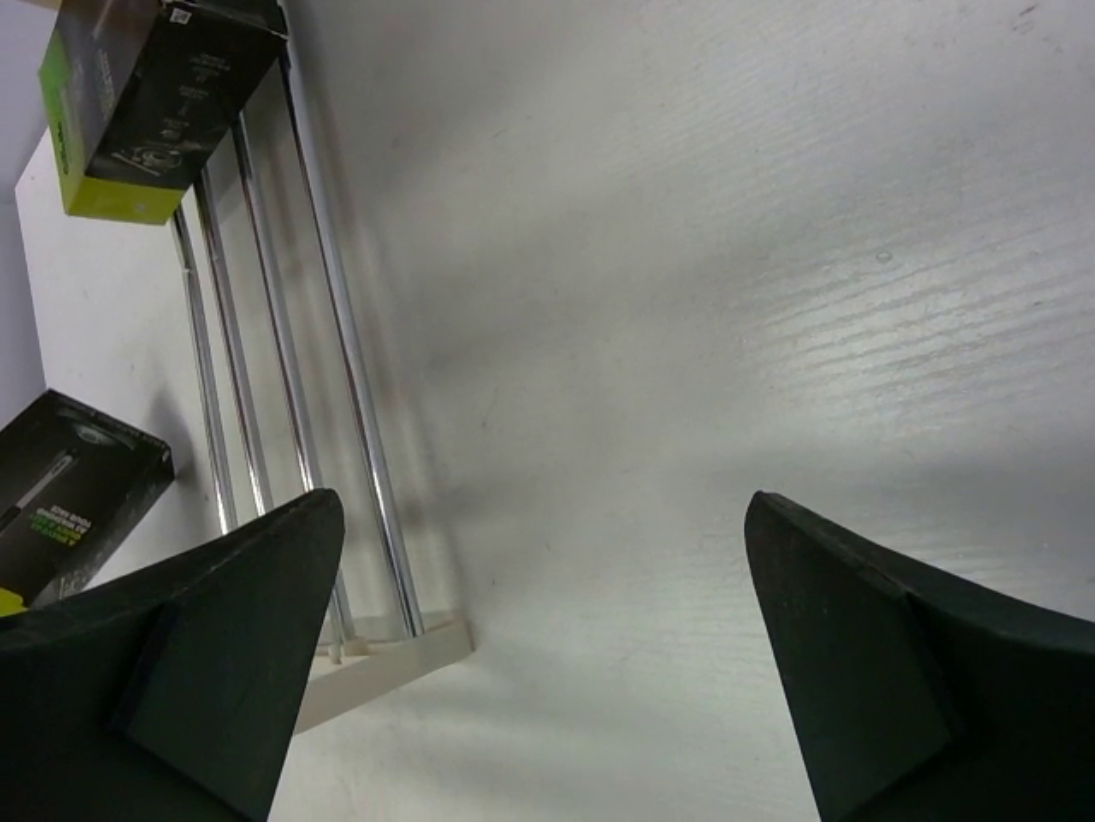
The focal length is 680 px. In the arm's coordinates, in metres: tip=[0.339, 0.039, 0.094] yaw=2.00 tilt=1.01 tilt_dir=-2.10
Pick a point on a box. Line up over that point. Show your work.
Box: pixel (146, 81)
Where the gripper would land: (723, 447)
Gap right in the image ≈ -0.253 m
Gap up in the image ≈ 0.152 m
Image right, in the arm's axes = (cos(yaw), sin(yaw)) = (cos(2.00), sin(2.00)) = (-0.416, 0.909)
Image up, in the arm's axes = (-sin(yaw), cos(yaw)) = (-0.909, -0.416)
Move = gap right × image right + gap up × image up = -0.253 × (-0.416, 0.909) + 0.152 × (-0.909, -0.416) = (-0.033, -0.293) m
Target = tip + move = (0.339, 0.039) + (-0.033, -0.293) = (0.306, -0.254) m
Length of the move = √((-0.033)² + (-0.293)²) = 0.295 m
Lined up to begin with (within 0.02 m)? 0.295 ≥ 0.02, so no
